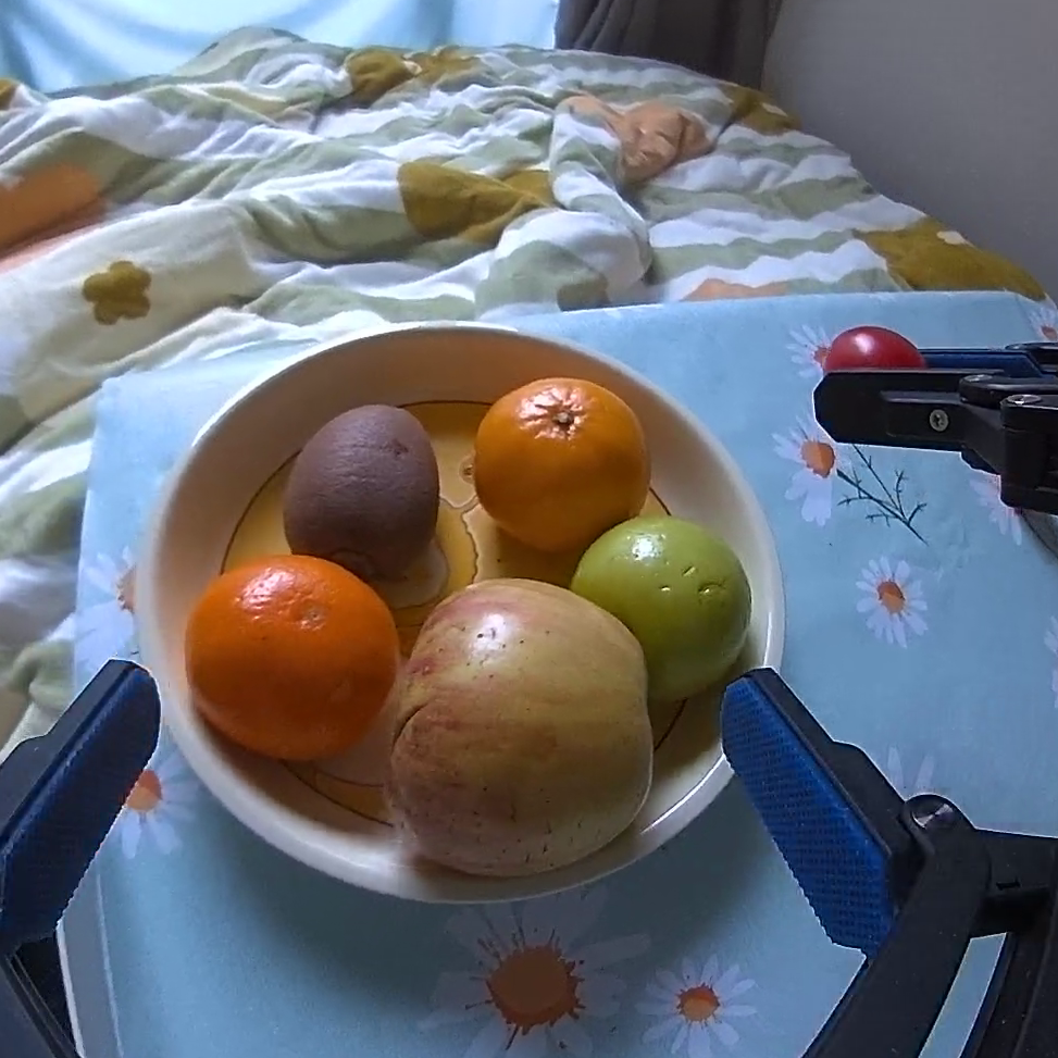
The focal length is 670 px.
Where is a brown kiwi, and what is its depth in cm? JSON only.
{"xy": [361, 487], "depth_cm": 19.9}
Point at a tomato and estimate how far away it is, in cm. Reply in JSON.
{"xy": [871, 349], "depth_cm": 15.2}
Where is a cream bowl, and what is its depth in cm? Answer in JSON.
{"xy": [187, 508], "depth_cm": 20.7}
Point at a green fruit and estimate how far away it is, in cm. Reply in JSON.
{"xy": [667, 598], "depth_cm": 16.4}
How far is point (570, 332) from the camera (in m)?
0.31
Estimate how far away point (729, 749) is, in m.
0.10
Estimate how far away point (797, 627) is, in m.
0.22
